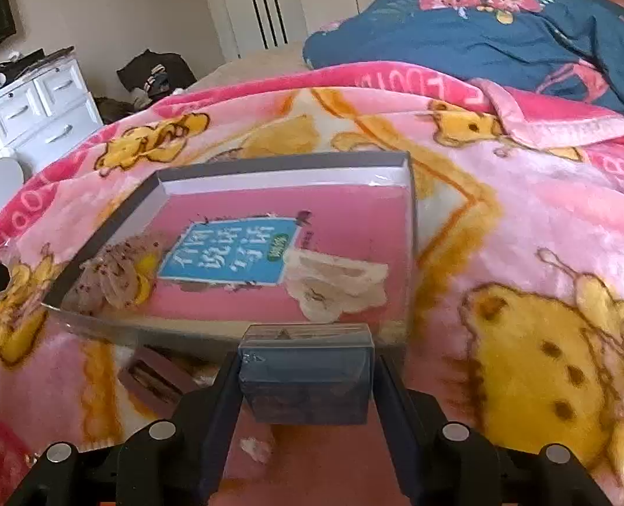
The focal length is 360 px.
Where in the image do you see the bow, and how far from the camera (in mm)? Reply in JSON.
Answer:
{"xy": [114, 279], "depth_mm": 261}

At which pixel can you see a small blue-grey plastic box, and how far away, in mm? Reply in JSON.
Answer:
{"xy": [306, 384], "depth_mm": 102}

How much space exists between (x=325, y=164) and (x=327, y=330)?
27.6 centimetres

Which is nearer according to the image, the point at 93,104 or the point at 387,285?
the point at 387,285

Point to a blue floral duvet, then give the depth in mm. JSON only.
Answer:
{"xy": [516, 25], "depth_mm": 417}

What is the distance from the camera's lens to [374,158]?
1.146 ft

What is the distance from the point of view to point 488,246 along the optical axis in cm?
26.6

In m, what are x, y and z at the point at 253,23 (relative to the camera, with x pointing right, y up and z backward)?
(-0.542, 2.168, -2.828)

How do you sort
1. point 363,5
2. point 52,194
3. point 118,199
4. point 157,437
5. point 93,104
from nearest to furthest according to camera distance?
point 157,437
point 118,199
point 52,194
point 93,104
point 363,5

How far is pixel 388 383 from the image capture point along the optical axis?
95mm

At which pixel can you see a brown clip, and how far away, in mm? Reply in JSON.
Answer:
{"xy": [152, 375], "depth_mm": 204}

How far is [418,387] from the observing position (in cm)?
19.2

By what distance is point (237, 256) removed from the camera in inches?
12.09

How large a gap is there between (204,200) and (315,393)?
339 mm

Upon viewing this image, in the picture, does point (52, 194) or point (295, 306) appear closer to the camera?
point (295, 306)

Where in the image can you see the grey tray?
[408, 194]

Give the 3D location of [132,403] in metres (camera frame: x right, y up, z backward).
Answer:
(-0.124, -0.102, -0.208)

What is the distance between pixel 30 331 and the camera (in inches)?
10.83

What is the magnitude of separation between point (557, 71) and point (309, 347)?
0.636 m

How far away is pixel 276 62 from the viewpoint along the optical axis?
44.75 inches

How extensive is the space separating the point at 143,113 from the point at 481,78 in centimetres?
64.2

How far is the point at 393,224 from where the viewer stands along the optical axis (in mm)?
308
